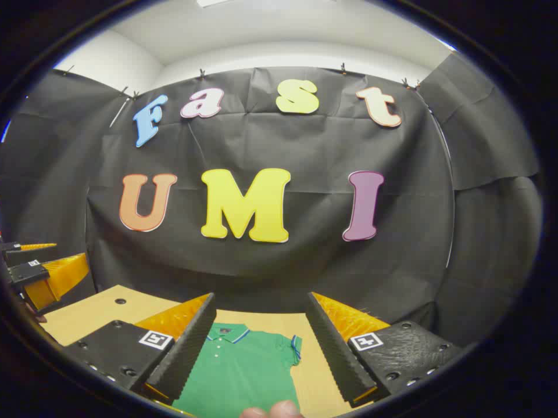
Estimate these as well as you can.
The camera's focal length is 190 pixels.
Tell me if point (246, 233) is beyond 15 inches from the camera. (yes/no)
yes

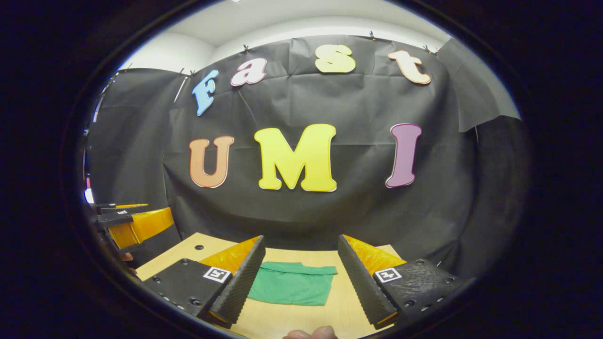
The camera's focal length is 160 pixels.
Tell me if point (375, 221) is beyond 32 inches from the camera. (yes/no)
no

